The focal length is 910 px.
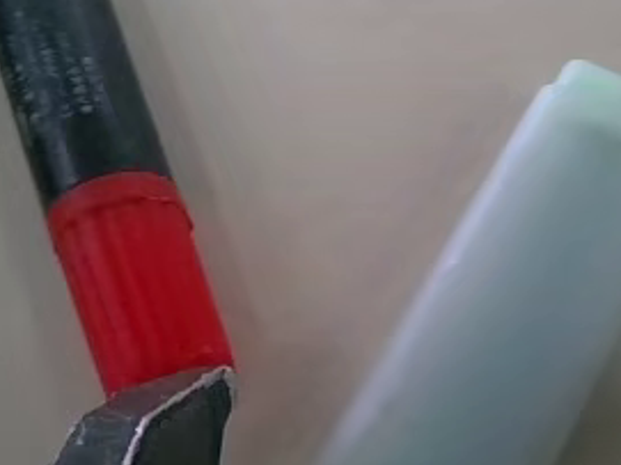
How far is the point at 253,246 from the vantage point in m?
0.14

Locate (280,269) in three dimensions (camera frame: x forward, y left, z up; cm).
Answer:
(13.3, 0.4, -0.5)

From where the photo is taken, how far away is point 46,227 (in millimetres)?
141

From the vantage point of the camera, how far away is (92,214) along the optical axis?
0.416ft

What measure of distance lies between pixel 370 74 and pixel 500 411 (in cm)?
6.0

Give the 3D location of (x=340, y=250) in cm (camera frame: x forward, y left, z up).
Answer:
(13.4, -0.5, -0.3)

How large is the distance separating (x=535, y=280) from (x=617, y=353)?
0.059 feet

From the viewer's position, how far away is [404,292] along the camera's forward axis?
13.0 cm

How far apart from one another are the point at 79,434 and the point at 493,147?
0.274ft

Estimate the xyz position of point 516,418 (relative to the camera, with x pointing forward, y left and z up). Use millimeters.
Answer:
(111, -26, -23)

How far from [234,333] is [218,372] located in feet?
0.09

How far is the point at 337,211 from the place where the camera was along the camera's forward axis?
13.6 cm

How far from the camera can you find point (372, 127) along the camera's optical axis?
141mm

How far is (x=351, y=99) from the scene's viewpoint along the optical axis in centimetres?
14.4

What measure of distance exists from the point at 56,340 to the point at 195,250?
24 mm

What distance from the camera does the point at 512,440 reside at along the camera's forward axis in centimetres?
11.0

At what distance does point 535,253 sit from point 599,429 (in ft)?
0.09

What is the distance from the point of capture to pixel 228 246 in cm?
13.6
